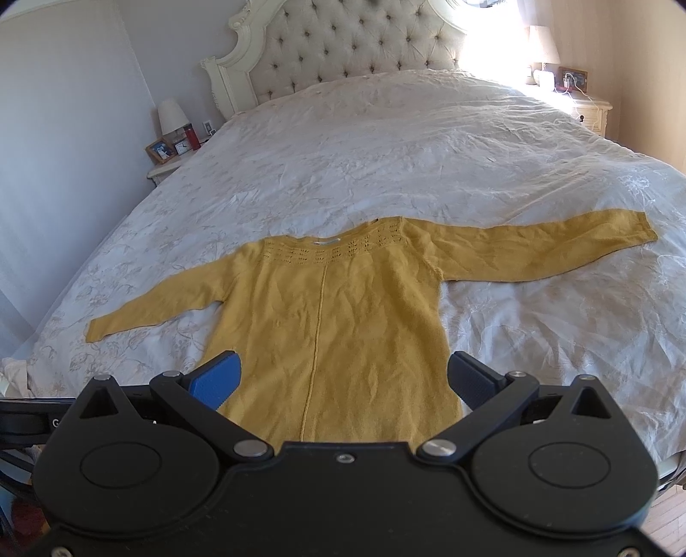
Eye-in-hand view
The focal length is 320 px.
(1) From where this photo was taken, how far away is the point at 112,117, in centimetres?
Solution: That's 139.2 cm.
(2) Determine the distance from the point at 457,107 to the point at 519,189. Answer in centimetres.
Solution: My estimate is 70.0 cm.
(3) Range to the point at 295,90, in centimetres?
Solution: It's roughly 163.8 cm from the lens.
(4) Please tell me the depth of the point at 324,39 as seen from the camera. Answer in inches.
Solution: The camera is 55.4 in from the point at 324,39.
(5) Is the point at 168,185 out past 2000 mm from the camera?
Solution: no
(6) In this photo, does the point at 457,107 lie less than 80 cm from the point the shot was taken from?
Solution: no
